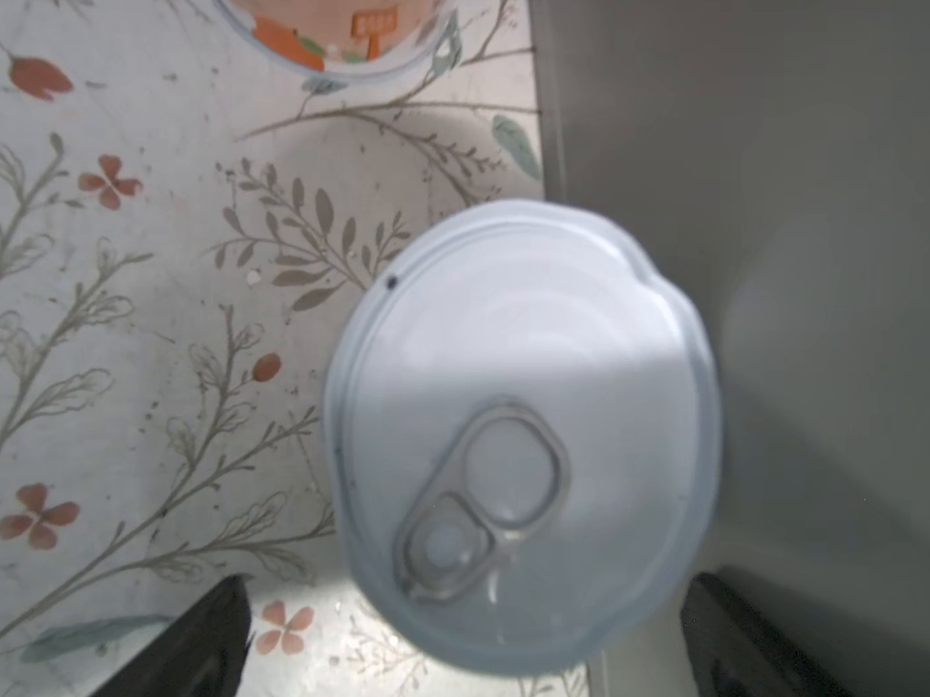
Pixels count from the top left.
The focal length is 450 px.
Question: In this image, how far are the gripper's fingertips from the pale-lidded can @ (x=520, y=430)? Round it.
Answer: Distance is 4 cm.

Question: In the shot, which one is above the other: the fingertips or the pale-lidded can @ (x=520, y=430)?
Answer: In the shot, the pale-lidded can @ (x=520, y=430) is above the fingertips.

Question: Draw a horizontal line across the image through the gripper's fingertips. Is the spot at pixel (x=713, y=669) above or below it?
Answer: In the image, the spot at pixel (x=713, y=669) is below the gripper's fingertips.

